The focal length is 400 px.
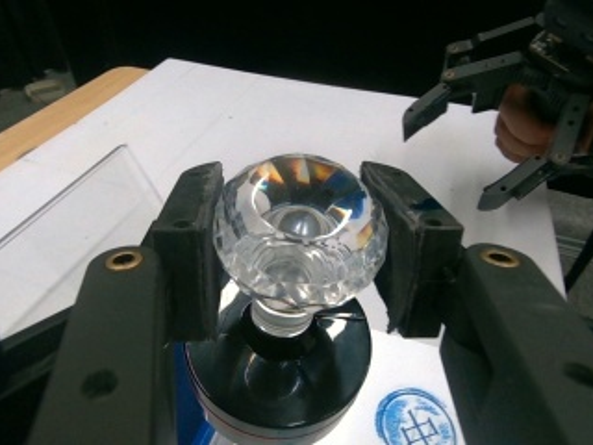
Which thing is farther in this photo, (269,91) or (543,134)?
(269,91)

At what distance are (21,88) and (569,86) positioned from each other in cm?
232.9

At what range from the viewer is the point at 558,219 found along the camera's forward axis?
131.3 centimetres

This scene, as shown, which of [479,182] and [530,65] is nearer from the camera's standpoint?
[530,65]

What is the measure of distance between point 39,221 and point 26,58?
217.0 cm

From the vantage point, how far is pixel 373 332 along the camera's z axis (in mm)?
264

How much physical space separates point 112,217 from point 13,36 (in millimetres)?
2104

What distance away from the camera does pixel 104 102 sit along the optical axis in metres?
0.51

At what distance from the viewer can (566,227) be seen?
129.0 cm

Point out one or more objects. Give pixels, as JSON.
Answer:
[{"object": "stamp", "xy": [299, 230]}]

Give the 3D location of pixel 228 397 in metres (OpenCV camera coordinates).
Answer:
(-0.018, 0.046, 0.105)

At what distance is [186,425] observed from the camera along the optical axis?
7.86 inches

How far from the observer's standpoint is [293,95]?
512 mm

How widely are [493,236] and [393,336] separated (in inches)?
5.31

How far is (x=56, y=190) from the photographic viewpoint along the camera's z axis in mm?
359

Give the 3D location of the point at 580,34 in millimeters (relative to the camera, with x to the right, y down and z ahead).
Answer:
(161, -107, 238)

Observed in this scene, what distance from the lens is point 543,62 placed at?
25.9cm

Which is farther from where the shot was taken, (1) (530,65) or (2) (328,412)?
(1) (530,65)
